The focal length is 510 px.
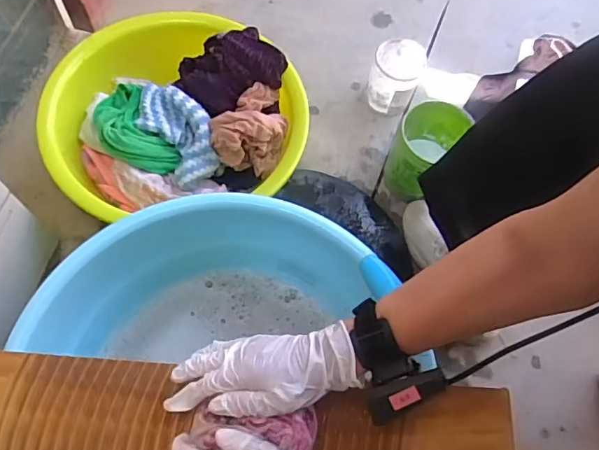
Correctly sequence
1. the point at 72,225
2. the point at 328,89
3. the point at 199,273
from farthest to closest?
the point at 328,89, the point at 72,225, the point at 199,273

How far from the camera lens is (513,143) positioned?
57.6 cm

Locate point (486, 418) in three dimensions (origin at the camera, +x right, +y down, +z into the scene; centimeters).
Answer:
(18.1, 18.7, 49.6)

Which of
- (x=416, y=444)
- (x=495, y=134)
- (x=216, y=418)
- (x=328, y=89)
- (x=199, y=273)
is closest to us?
(x=216, y=418)

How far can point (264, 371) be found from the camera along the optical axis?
0.435 meters

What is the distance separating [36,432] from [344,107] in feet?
2.191

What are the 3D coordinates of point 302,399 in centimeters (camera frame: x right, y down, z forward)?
(0.3, 14.7, 42.8)

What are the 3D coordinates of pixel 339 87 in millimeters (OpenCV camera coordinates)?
(71, -246, 909)

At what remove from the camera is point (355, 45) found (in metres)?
0.943

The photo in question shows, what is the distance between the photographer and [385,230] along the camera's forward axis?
2.608ft

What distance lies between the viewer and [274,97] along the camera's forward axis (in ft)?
2.462

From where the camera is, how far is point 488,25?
100.2cm

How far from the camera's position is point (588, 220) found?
336 millimetres

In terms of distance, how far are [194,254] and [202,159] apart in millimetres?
142

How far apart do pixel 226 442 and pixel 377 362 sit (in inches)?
5.67

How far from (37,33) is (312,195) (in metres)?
0.502

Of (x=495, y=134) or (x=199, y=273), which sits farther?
(x=199, y=273)

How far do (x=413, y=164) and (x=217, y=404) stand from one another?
442mm

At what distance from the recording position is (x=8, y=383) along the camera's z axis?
18.64 inches

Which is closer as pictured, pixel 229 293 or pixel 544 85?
pixel 544 85

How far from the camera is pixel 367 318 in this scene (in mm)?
432

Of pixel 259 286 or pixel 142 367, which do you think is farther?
pixel 259 286

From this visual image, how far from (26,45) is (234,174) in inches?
15.09
